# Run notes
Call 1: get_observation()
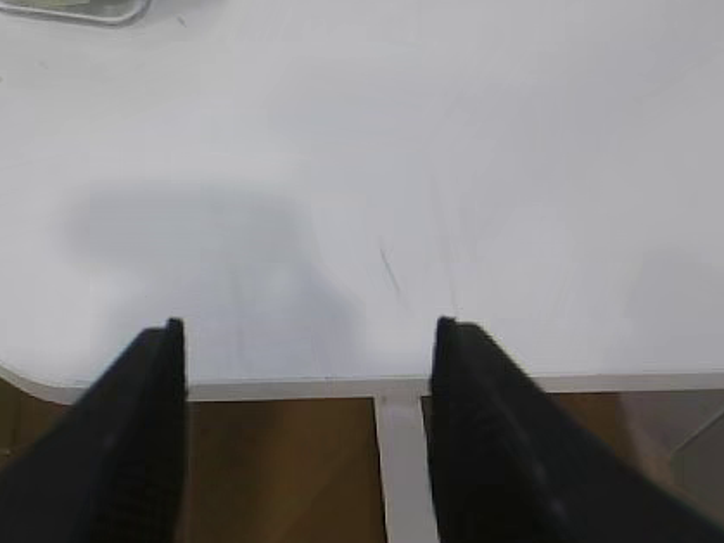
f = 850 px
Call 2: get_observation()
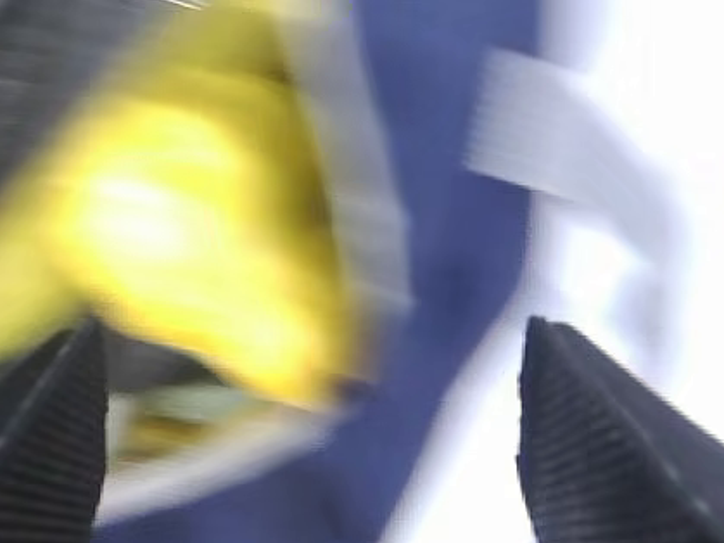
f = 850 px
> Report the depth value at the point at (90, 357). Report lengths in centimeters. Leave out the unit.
11.2
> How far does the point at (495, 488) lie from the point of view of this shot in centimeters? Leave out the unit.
31.3
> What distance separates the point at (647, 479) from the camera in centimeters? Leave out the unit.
8.5
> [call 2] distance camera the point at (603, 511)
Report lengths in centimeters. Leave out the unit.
9.6
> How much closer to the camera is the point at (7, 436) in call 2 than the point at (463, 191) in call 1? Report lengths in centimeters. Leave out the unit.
30.8
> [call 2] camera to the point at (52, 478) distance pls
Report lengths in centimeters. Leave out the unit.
10.0
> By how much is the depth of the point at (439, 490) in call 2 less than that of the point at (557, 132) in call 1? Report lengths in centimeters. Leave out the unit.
10.4
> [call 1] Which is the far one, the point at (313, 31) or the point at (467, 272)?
point at (313, 31)
